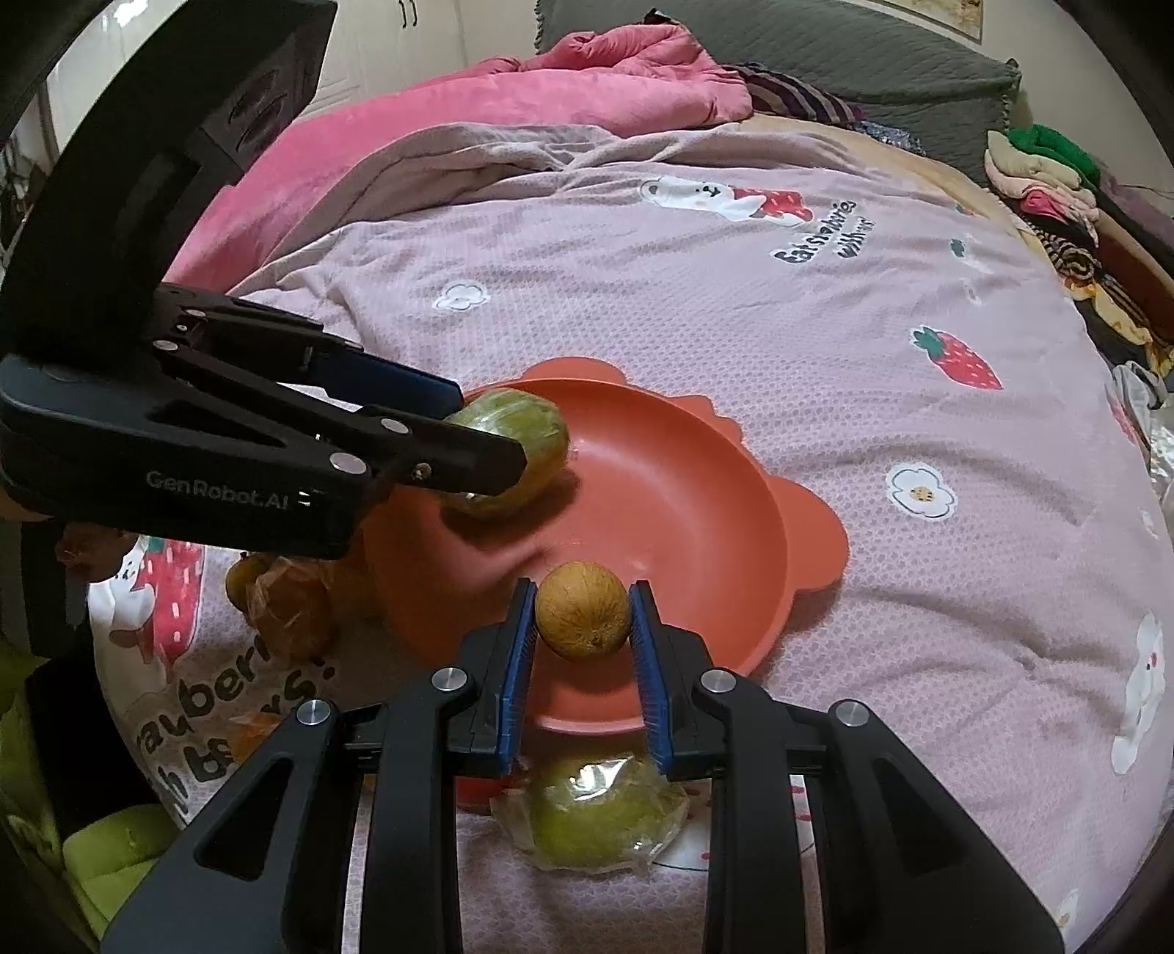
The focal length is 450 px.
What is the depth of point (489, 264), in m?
0.264
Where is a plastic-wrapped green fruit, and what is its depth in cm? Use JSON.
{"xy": [596, 813], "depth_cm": 8.9}
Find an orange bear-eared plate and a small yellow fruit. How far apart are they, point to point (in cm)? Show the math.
Orange bear-eared plate: at (662, 494), depth: about 17.1 cm
Small yellow fruit: at (580, 604), depth: about 10.4 cm
Gap in the image plane: about 3.9 cm
Depth gap = 17.1 - 10.4 = 6.7 cm
Straight-line distance = sqrt(gap in the image plane^2 + depth gap^2) = sqrt(3.9^2 + 6.7^2) = 7.8 cm
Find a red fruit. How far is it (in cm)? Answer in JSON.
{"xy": [947, 352], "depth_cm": 21.2}
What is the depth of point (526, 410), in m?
0.162
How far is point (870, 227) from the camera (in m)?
0.338
